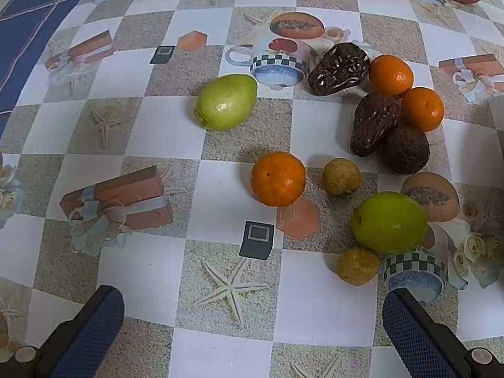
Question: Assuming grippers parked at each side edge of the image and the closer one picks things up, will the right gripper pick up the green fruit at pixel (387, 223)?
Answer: Yes

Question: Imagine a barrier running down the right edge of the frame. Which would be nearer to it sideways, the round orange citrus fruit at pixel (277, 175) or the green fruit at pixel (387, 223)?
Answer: The green fruit

